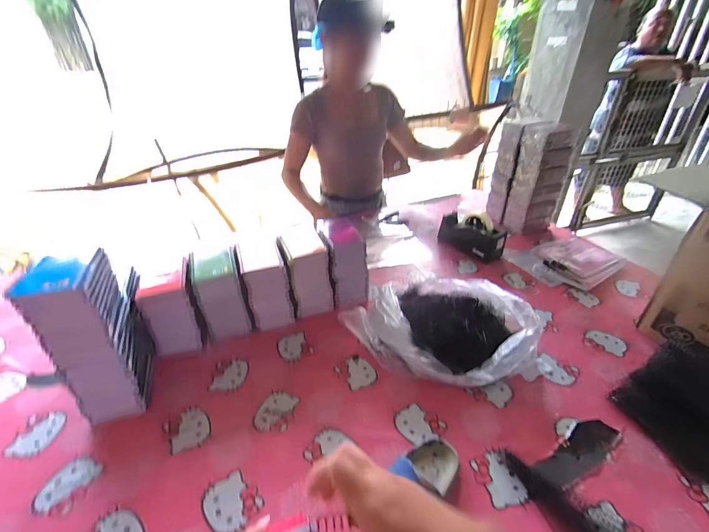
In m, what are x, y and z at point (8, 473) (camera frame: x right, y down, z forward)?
(-0.548, 0.328, 0.550)

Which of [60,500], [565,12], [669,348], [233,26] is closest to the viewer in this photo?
[60,500]

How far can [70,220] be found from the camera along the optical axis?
4.956 feet

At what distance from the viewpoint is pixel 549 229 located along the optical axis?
1.258m

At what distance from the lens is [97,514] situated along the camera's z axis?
50.6 cm

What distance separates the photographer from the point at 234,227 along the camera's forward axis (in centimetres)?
175.6

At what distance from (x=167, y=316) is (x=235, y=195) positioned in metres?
1.099

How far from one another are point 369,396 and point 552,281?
26.36 inches

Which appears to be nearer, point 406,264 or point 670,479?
point 670,479

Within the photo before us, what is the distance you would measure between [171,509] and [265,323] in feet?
1.236

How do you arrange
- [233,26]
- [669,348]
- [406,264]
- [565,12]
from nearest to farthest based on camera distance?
[669,348] → [406,264] → [233,26] → [565,12]

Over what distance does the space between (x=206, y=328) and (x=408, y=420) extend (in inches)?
17.99

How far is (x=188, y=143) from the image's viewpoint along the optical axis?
1598 mm

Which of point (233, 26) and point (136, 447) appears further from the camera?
point (233, 26)

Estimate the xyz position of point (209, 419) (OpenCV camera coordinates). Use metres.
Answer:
(-0.261, 0.277, 0.625)

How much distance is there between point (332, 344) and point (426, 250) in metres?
0.483

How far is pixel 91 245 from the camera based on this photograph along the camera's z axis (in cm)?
150.8

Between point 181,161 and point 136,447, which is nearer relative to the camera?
point 136,447

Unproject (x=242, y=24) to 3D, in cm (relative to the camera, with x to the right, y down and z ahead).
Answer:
(-49.5, -106.9, 153.7)

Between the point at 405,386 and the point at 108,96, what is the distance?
1.645m

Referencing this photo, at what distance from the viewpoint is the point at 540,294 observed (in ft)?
3.067

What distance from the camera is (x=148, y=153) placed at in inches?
61.21

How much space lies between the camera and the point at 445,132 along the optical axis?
2.093 m
